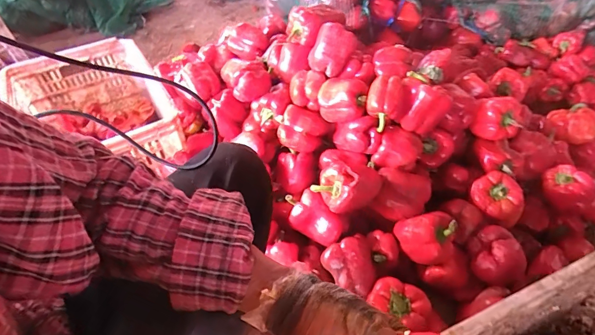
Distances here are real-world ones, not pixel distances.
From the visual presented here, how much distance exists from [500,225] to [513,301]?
258mm

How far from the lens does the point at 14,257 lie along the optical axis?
236 mm

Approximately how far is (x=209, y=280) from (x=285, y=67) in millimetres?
664

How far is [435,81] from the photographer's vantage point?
2.636 feet

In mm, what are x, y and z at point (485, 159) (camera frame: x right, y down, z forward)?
(411, -18, 808)

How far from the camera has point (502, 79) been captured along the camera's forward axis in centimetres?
91.5

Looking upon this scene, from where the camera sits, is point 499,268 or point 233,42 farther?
point 233,42

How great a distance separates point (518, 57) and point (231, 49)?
0.98 meters

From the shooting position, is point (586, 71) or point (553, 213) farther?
point (586, 71)

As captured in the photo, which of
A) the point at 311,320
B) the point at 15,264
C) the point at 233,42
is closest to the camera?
the point at 15,264

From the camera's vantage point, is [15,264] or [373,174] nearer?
[15,264]

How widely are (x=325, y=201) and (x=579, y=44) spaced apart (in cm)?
127.7

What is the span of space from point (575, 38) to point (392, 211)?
1.15 metres

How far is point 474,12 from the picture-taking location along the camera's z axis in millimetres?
1315

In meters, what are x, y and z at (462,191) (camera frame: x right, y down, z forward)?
(0.340, 0.050, 0.764)

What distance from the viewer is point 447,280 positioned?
70.7 centimetres

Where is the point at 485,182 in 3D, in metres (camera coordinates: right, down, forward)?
(0.381, 0.030, 0.748)

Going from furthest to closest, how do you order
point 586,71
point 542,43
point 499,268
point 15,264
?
1. point 542,43
2. point 586,71
3. point 499,268
4. point 15,264

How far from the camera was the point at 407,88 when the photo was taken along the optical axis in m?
0.76

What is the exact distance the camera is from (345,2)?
1.10m

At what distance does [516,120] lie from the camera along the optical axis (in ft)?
2.62

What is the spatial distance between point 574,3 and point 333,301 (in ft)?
4.76

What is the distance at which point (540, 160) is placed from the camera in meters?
0.85
